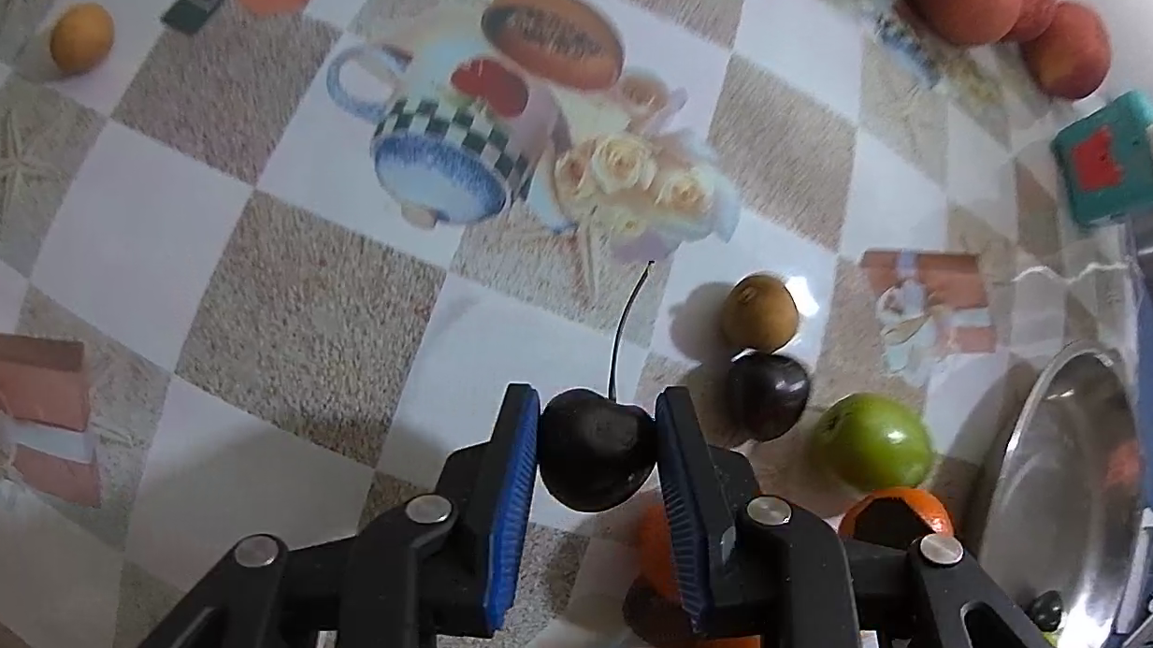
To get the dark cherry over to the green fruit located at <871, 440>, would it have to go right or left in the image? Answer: Right
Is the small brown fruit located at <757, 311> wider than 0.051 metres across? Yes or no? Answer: No
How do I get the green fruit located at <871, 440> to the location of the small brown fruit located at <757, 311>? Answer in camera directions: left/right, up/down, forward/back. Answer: Left 0.039 metres / up 0.043 metres / forward 0.010 metres
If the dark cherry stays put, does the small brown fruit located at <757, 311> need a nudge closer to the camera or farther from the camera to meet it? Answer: Closer
